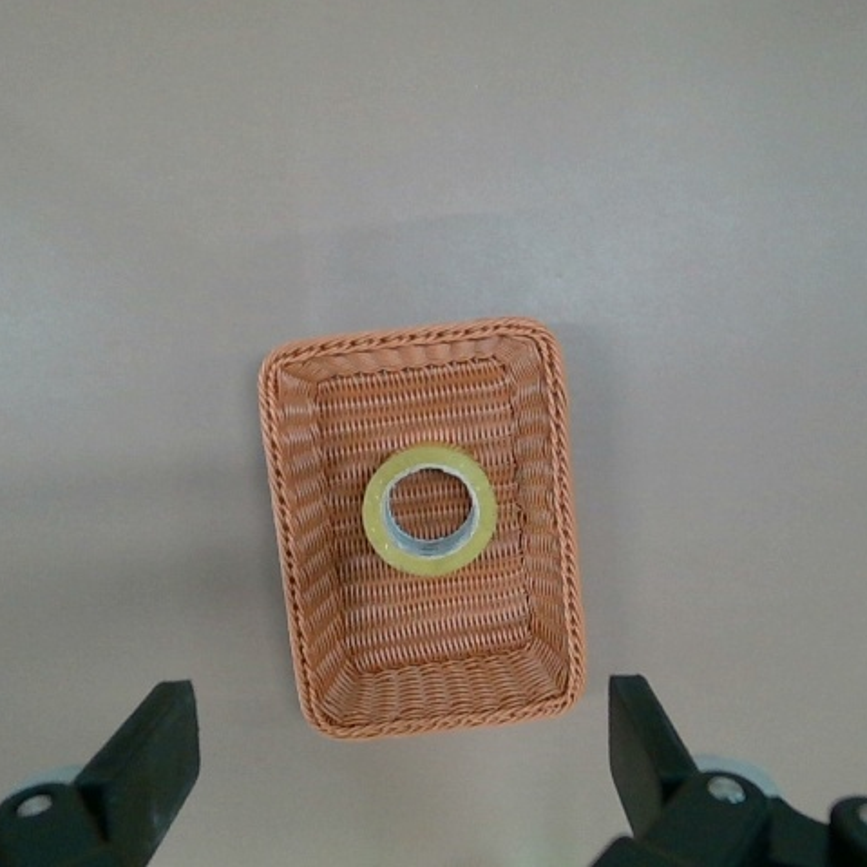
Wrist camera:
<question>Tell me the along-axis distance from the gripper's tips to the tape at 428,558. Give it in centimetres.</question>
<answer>about 42.1 centimetres</answer>
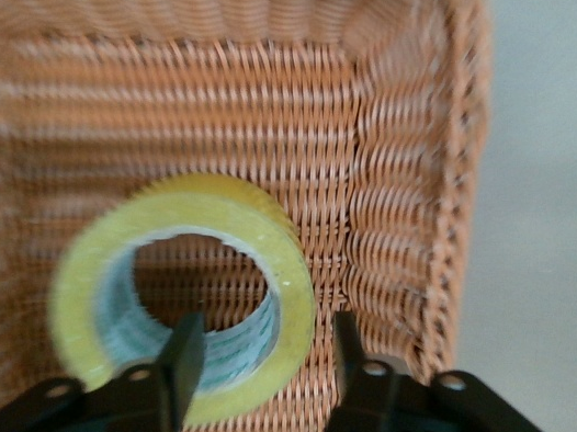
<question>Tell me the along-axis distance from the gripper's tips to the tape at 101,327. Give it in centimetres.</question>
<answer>about 2.1 centimetres</answer>
